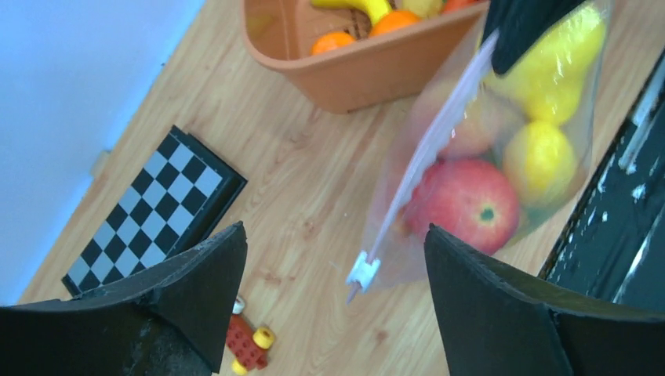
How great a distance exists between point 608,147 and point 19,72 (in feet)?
2.633

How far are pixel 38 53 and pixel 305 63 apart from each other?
45.4 centimetres

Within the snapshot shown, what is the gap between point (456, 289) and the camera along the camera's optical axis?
4.35 inches

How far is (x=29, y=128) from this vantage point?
53.4 centimetres

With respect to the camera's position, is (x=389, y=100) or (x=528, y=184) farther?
(x=389, y=100)

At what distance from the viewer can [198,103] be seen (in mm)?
595

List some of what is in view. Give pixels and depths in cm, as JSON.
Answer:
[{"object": "small red wheeled block toy", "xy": [246, 345], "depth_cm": 43.6}, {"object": "apple", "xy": [463, 205], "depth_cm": 21.5}]

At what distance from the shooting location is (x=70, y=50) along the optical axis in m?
0.532

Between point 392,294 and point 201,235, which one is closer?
point 392,294

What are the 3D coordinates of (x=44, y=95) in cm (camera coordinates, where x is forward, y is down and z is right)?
(53.0, -15.1, -46.6)

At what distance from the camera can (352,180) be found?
0.475 meters

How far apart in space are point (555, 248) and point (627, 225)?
0.076 m

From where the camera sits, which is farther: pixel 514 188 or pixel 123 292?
pixel 514 188

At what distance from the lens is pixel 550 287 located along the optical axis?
8.3 cm

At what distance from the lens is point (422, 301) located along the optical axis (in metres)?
0.414

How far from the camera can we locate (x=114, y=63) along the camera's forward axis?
592 millimetres

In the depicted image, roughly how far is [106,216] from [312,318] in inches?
16.96

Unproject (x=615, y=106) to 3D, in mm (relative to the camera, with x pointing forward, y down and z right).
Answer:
(396, -101, 328)
